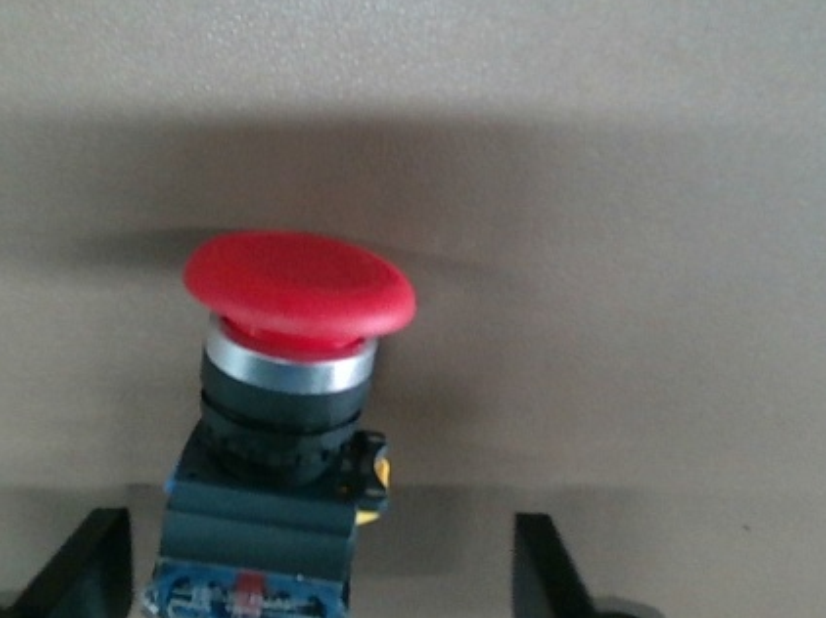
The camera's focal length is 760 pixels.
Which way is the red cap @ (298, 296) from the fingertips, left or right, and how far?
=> 0.2 cm left.
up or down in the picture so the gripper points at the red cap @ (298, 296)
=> Up.
